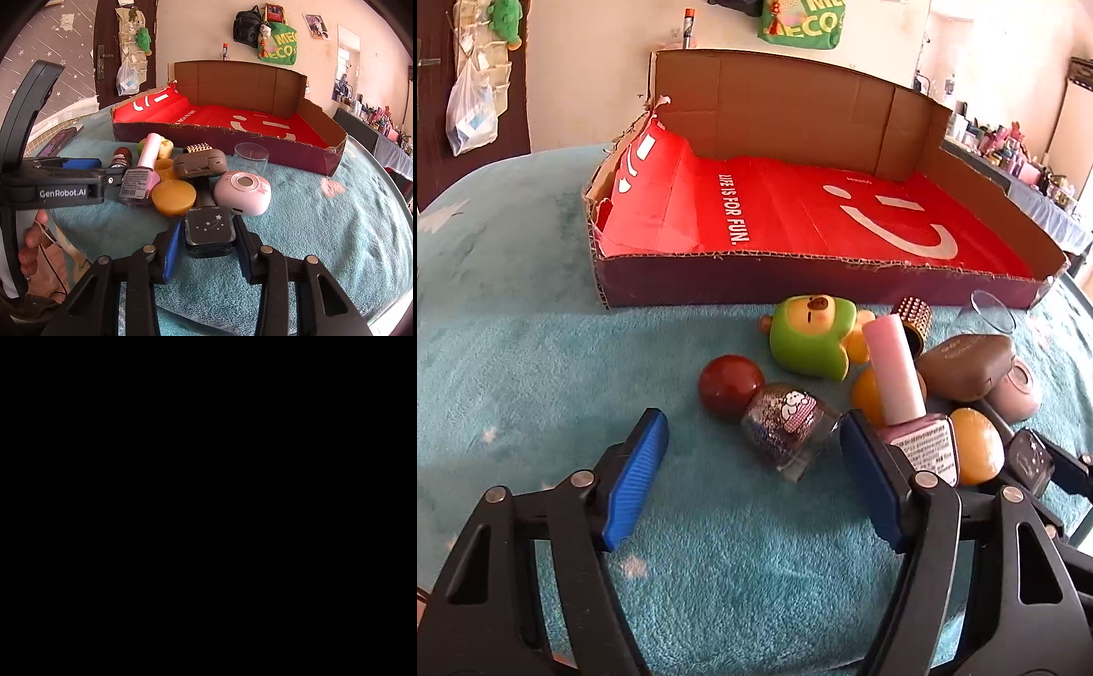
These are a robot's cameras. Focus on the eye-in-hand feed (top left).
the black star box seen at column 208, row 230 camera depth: 10.0 centimetres
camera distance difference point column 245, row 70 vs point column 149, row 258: 25.7 centimetres
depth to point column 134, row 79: 90.5 centimetres
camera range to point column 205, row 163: 13.6 centimetres
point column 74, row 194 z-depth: 7.8 centimetres
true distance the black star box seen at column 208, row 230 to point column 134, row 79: 123.3 centimetres
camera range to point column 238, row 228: 10.0 centimetres
